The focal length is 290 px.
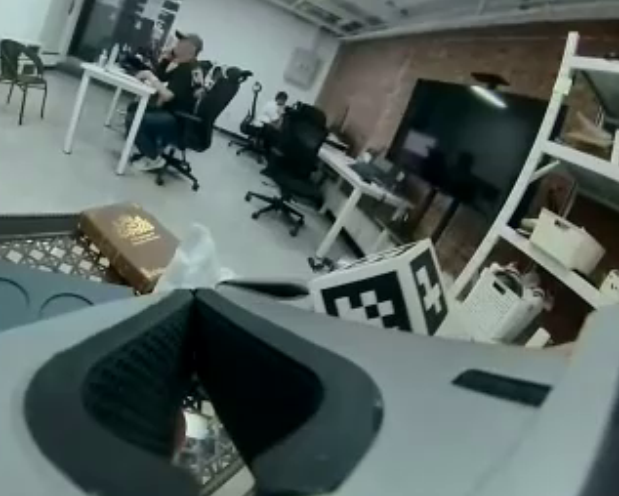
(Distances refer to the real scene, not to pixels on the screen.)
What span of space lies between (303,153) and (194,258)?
2.713m

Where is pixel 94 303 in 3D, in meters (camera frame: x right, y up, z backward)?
(-0.277, -0.096, -0.345)

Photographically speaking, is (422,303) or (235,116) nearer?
(422,303)

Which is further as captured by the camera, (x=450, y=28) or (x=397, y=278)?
(x=450, y=28)

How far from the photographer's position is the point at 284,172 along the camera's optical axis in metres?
2.789

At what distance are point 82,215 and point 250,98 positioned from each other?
180.24 inches

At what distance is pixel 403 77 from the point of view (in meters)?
3.274

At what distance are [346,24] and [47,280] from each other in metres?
5.407

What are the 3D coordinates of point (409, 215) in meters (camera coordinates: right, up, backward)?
(0.856, 0.246, -2.700)

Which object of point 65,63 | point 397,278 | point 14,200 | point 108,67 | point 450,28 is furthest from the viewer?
point 65,63

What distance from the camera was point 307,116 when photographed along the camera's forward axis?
9.215 ft

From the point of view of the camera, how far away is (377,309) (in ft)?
0.668

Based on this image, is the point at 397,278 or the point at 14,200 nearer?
the point at 397,278

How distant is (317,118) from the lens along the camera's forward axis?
9.324ft

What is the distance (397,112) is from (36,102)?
410.0cm

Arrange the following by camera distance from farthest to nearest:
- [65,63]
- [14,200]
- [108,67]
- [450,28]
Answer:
1. [65,63]
2. [450,28]
3. [108,67]
4. [14,200]

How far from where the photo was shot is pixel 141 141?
2.010 meters

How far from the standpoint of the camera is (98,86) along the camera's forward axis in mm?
3495

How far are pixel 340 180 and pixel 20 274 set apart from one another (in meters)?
3.377

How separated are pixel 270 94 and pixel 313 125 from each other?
218.6 centimetres

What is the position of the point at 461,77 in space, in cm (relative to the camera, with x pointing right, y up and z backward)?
(153.5, 142.7, -254.5)

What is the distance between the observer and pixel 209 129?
7.566ft

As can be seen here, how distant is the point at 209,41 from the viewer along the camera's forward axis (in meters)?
3.780
